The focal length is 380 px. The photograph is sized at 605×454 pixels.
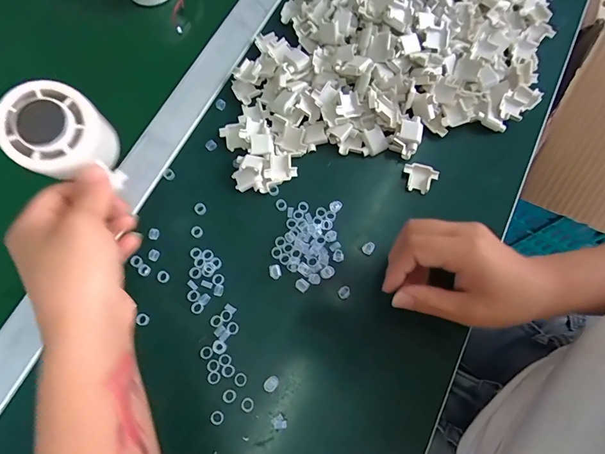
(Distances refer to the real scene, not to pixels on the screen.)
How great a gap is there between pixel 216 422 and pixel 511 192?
1.049ft

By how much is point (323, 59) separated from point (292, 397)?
1.012ft

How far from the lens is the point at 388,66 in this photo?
362mm

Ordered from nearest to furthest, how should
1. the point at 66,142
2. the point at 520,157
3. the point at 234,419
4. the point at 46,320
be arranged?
the point at 46,320
the point at 66,142
the point at 234,419
the point at 520,157

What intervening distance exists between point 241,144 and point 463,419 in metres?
0.32

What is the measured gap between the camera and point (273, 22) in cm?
39.9

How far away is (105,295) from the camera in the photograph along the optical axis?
215 millimetres

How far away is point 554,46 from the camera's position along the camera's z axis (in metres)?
0.39

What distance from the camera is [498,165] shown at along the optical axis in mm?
354

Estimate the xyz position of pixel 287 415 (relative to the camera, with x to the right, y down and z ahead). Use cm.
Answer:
(-1.2, 14.4, 28.9)

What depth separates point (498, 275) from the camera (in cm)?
24.7

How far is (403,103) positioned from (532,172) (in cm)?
20.9

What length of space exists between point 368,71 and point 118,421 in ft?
1.07

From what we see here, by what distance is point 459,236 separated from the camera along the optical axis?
0.26 metres

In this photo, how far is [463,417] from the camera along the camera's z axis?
33.8 centimetres

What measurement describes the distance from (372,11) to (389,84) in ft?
0.27

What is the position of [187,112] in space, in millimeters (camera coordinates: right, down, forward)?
(-113, -112, 372)

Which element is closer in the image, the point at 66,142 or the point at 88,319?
the point at 88,319

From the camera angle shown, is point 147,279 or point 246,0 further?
point 246,0

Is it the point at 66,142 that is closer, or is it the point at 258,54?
the point at 66,142

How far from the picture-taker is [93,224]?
0.724 ft

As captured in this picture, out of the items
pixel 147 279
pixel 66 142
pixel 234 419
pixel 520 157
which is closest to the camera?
pixel 66 142

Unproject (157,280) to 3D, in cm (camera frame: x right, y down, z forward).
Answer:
(-12.2, 4.5, 31.9)
